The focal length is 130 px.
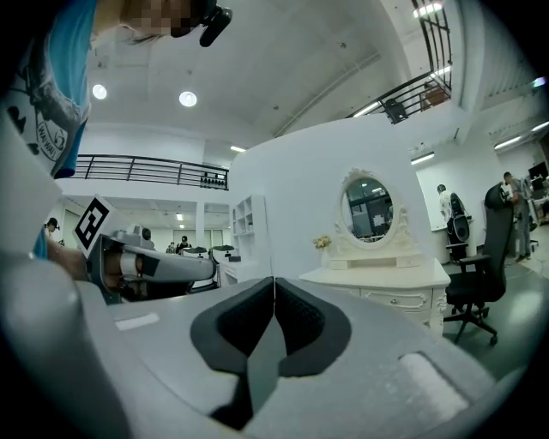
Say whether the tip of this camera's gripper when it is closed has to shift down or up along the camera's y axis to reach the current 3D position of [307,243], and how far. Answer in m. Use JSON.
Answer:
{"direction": "down", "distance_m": 0.248}

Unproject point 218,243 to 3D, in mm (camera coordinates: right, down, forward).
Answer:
(-2181, 1027, 4726)

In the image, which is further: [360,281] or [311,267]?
[311,267]

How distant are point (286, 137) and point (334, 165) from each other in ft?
3.41

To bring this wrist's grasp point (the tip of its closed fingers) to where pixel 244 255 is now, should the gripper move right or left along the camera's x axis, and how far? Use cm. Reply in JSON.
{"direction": "left", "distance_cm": 53.2}

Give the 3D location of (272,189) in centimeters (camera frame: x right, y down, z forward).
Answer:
(-4.0, -44.1, 199.3)

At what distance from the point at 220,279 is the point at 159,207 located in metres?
3.06

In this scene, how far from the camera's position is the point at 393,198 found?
2.498 feet

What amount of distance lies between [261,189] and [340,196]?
1440 mm

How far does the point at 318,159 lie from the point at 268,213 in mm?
1102

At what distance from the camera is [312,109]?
3958 millimetres

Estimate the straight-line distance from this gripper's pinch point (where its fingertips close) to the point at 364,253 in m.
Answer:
1.12

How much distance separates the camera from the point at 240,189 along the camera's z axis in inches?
116.85

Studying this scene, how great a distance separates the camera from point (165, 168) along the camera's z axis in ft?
9.62

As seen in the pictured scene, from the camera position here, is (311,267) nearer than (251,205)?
Yes

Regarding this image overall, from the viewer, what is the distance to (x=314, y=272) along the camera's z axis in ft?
3.44

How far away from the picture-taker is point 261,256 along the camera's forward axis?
6.320ft

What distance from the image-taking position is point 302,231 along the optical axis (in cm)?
149.6

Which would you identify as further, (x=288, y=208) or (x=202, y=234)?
(x=202, y=234)

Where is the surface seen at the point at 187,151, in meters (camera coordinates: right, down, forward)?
(-2.871, -2.171, 3.529)

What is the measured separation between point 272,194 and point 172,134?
4.43m

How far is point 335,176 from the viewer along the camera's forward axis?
115.9cm

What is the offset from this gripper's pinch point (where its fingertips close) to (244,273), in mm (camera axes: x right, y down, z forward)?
(-416, 735, 1621)

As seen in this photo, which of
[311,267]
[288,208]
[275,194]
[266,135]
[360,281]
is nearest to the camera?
[360,281]

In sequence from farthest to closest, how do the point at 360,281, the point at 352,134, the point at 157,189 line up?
the point at 157,189 > the point at 352,134 > the point at 360,281

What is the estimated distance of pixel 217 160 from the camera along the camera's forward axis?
14.732 feet

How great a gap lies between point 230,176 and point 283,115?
10.500 ft
